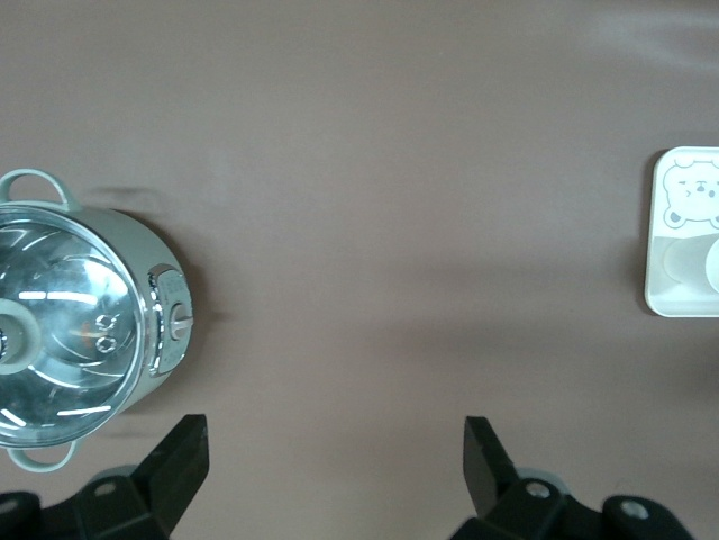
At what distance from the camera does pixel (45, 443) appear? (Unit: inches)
Maybe 17.1 in.
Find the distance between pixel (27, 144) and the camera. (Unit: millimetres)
The camera is 535 mm from pixel (27, 144).
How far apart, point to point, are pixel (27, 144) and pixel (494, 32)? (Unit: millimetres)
599 mm
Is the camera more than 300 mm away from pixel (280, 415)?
yes
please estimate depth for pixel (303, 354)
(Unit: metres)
0.572 m.
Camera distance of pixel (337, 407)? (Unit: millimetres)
Looks like 580 mm.
